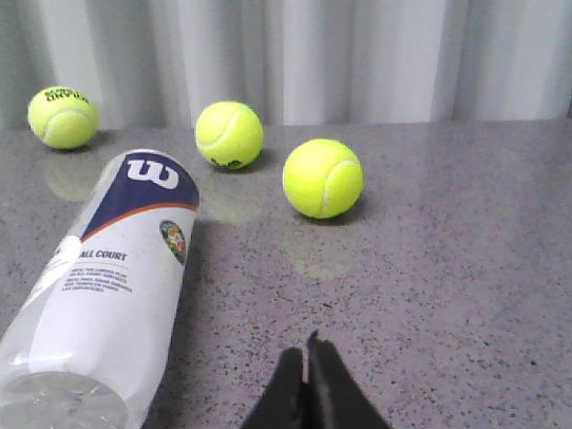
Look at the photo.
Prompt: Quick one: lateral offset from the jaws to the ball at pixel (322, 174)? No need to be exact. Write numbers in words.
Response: right by thirteen millimetres

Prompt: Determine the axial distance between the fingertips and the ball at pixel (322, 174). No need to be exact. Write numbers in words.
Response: three hundred six millimetres

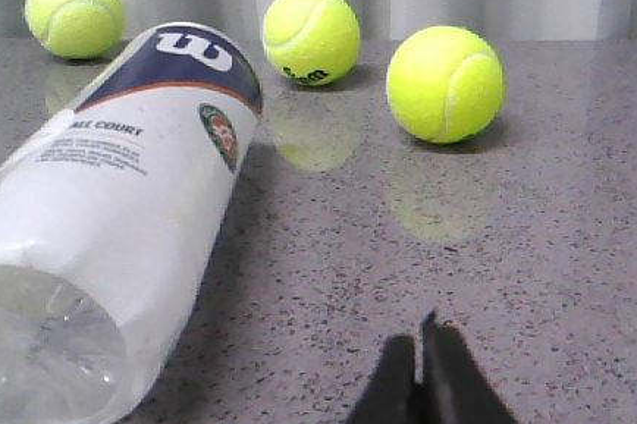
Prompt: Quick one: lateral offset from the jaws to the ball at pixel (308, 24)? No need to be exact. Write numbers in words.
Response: left by seventy-four millimetres

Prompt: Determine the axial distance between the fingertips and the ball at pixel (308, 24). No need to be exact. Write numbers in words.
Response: three hundred ninety-five millimetres

